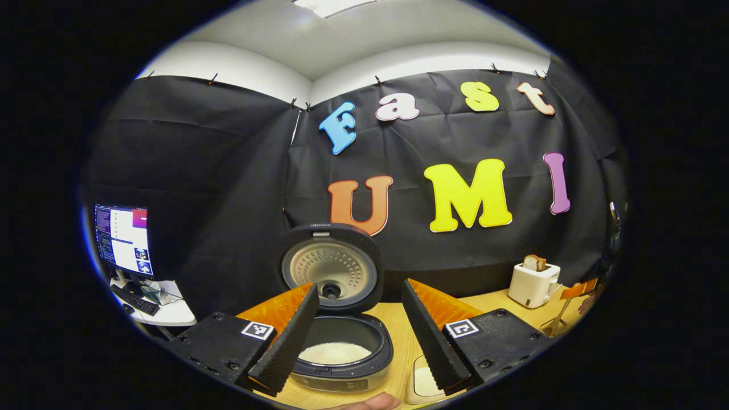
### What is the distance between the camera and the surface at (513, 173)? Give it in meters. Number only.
0.498

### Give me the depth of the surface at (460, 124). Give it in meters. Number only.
0.616

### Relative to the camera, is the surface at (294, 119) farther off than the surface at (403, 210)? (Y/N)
Y

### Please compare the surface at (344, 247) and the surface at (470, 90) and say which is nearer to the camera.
surface at (344, 247)

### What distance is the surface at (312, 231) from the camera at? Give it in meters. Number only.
0.293

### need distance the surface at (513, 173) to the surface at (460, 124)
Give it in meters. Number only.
0.325

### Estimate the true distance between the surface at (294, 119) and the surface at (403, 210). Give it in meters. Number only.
0.994

